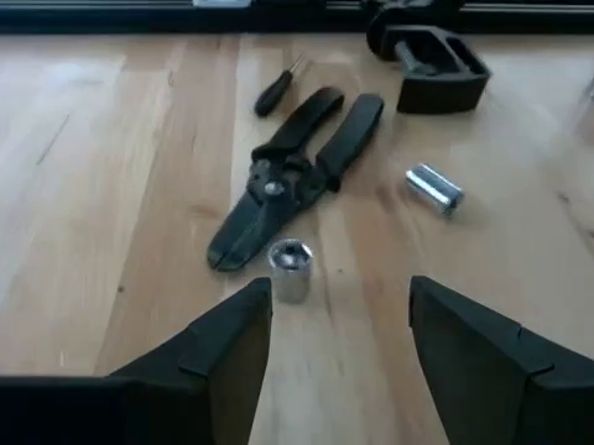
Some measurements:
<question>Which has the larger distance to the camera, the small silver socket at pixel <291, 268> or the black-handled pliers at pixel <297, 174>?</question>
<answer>black-handled pliers</answer>
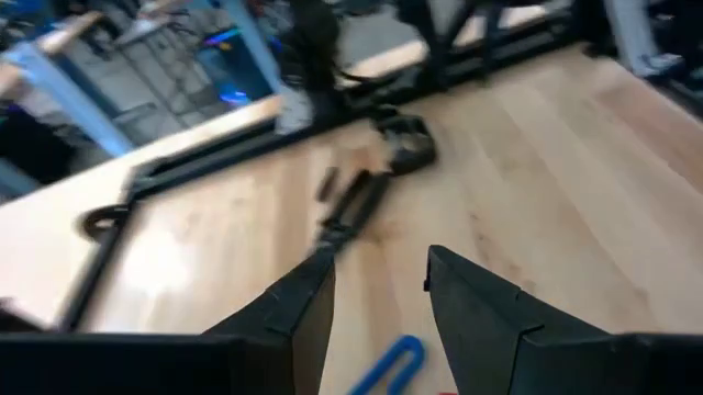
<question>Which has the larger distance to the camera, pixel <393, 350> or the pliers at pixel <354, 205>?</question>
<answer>pliers at pixel <354, 205></answer>
